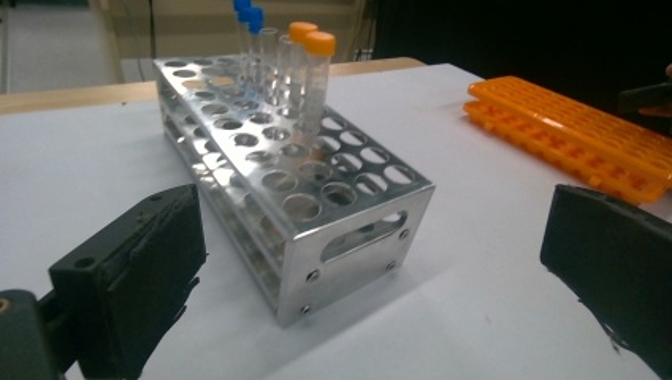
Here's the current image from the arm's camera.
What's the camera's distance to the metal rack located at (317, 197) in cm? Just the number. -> 18.3
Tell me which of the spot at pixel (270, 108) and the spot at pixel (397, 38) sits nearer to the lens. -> spot at pixel (270, 108)
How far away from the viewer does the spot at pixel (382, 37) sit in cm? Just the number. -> 150.5
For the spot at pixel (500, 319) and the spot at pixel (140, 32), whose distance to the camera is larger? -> spot at pixel (140, 32)
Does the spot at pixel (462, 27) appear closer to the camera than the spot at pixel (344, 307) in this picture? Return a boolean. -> false
